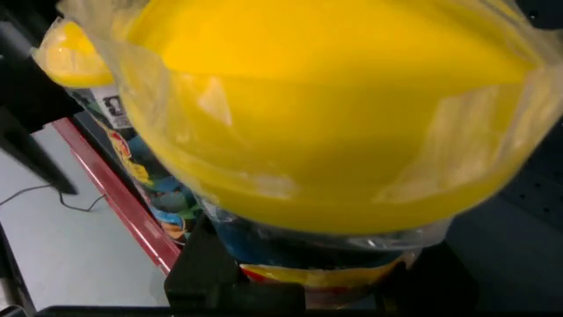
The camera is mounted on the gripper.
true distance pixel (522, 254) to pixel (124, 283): 48.8 in.
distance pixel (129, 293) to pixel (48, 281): 13.4 in.
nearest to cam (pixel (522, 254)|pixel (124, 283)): Pixel (522, 254).
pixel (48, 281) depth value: 45.1 in.
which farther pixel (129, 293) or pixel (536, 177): Pixel (129, 293).
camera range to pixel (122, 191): 13.5 in.
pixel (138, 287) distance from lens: 43.8 in.
